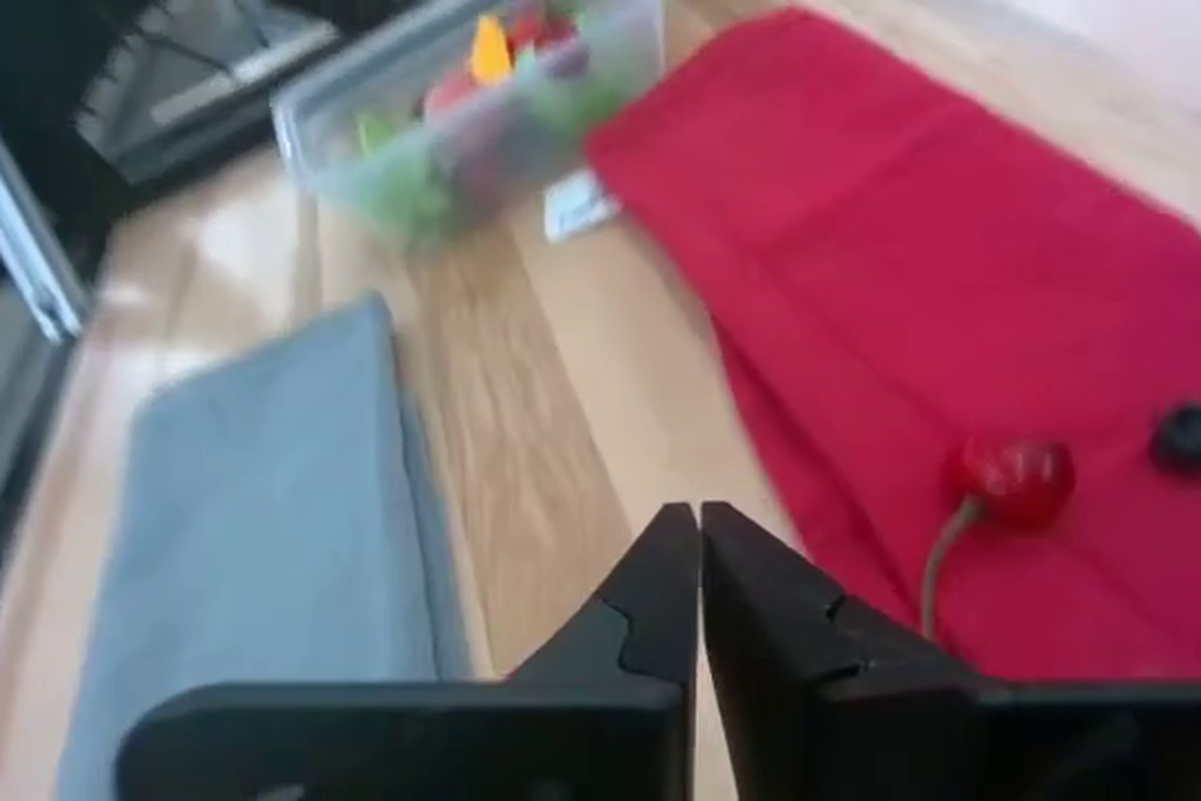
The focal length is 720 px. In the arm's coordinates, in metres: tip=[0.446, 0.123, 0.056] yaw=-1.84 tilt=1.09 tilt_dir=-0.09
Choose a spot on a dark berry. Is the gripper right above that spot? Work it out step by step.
Dark berry: at (1193, 434)
Where the gripper would land: (769, 668)
Offset right in the image ≈ 0.096 m
Offset up in the image ≈ 0.037 m
Image right, in the arm's axes = (cos(yaw), sin(yaw)) = (cos(-1.84), sin(-1.84)) = (-0.266, -0.964)
Image up, in the arm's axes = (-sin(yaw), cos(yaw)) = (0.964, -0.266)
Move = offset right × image right + offset up × image up = 0.096 × (-0.266, -0.964) + 0.037 × (0.964, -0.266) = (0.010, -0.102) m
Goal = tip + move = (0.446, 0.123) + (0.010, -0.102) = (0.456, 0.021) m
Distance to move = √(0.010² + (-0.102)²) = 0.102 m
Lined up (within 0.02 m)? 0.102 ≥ 0.02, so no
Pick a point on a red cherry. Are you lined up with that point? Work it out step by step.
Red cherry: at (1013, 472)
Where the gripper would land: (769, 668)
Offset right in the image ≈ 0.057 m
Offset up in the image ≈ 0.029 m
Image right, in the arm's axes = (cos(yaw), sin(yaw)) = (cos(-1.84), sin(-1.84)) = (-0.266, -0.964)
Image up, in the arm's axes = (-sin(yaw), cos(yaw)) = (0.964, -0.266)
Move = offset right × image right + offset up × image up = 0.057 × (-0.266, -0.964) + 0.029 × (0.964, -0.266) = (0.013, -0.063) m
Goal = tip + move = (0.446, 0.123) + (0.013, -0.063) = (0.459, 0.060) m
Distance to move = √(0.013² + (-0.063)²) = 0.064 m
Lined up (within 0.02 m)? 0.064 ≥ 0.02, so no
